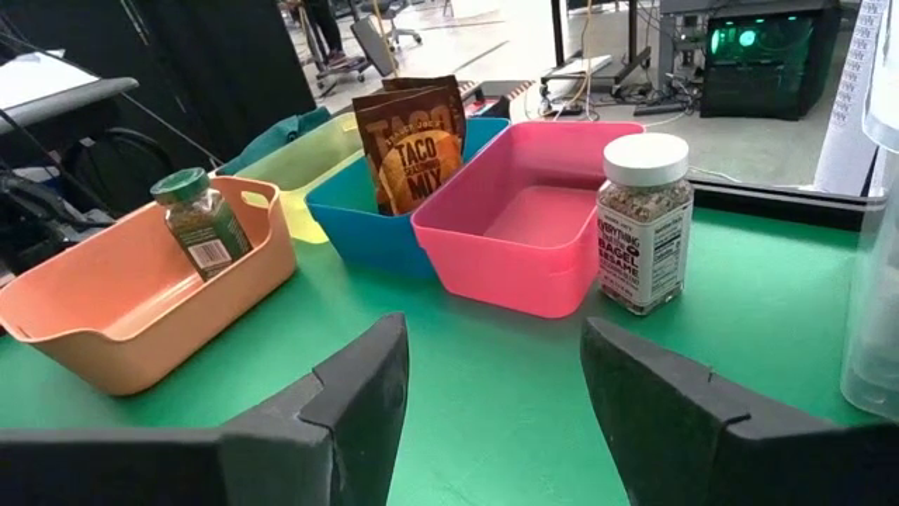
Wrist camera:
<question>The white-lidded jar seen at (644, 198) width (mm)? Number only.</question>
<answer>52</answer>
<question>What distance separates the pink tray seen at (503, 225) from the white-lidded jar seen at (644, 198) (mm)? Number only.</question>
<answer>175</answer>
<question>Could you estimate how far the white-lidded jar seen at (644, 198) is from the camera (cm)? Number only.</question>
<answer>25.7</answer>
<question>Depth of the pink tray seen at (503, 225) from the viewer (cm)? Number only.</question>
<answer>42.0</answer>
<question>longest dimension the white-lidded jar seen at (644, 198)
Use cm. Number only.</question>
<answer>11.3</answer>
